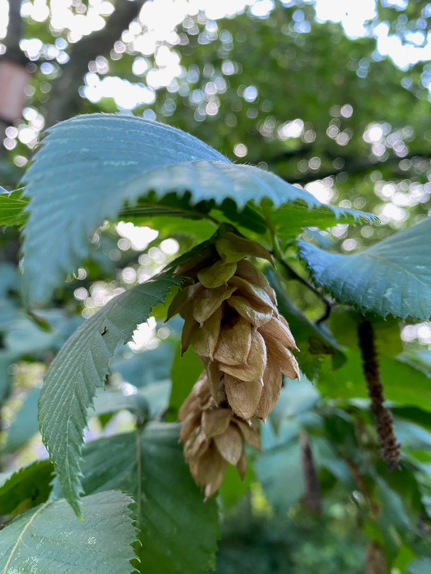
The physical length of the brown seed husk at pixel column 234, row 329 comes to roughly 1.8 in.
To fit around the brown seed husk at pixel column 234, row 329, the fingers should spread 1.0 in.
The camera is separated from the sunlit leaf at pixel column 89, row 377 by 4.8 in.
